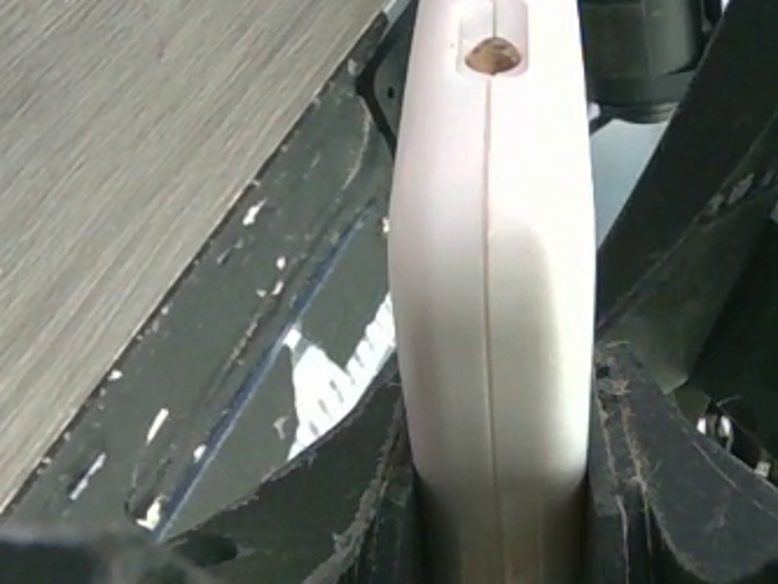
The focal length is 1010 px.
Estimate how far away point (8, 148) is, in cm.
31.8
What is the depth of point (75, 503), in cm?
34.8
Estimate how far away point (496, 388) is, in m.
0.08
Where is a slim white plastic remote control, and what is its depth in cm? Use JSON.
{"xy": [494, 183], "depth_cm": 7.8}
